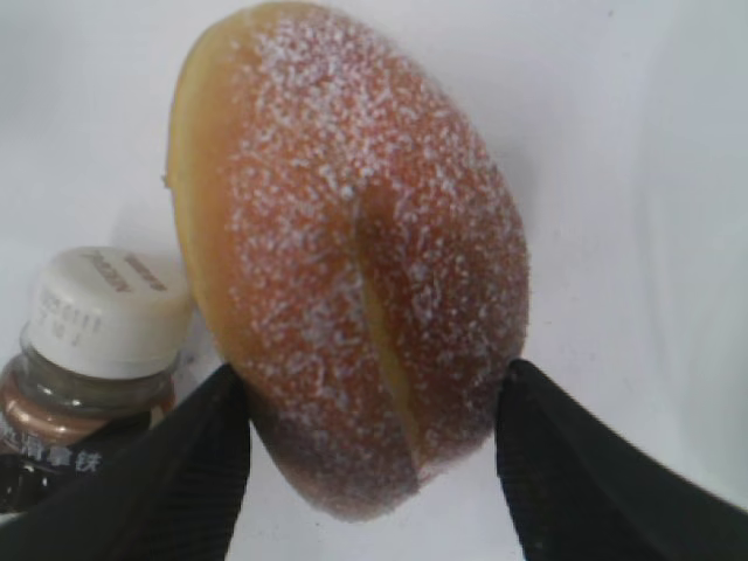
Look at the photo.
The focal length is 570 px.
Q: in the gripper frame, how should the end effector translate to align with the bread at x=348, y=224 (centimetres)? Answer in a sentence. The planar move that aligns the end effector with the bread at x=348, y=224 is 0.4 centimetres to the left and 4.0 centimetres up.
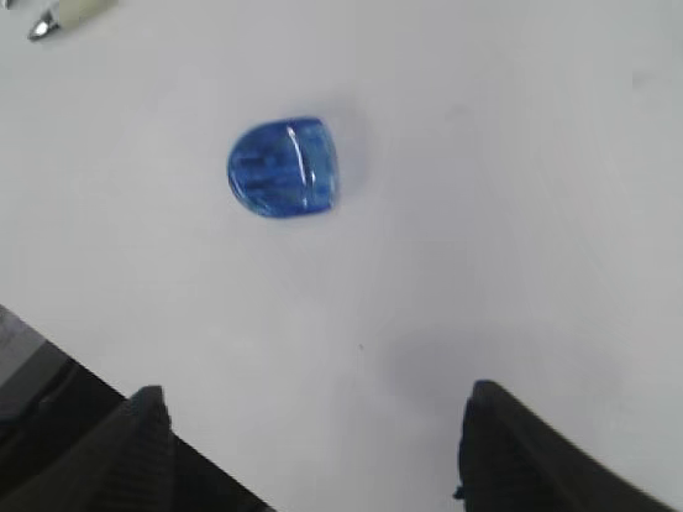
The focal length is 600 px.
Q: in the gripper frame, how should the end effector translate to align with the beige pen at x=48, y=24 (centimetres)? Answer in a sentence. The planar move that aligns the end effector with the beige pen at x=48, y=24 is 10.4 centimetres to the left and 6.3 centimetres up.
